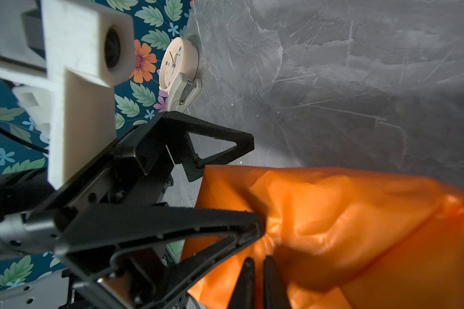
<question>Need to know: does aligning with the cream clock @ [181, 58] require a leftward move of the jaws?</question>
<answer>Yes</answer>
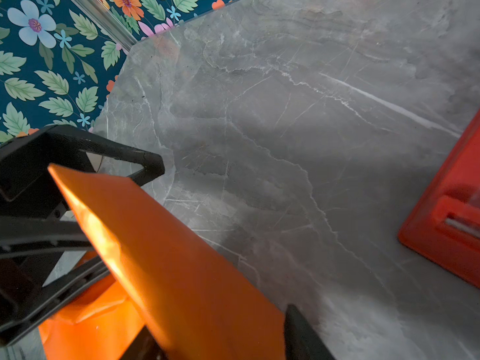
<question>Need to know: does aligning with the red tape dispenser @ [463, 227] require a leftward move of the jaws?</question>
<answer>No</answer>
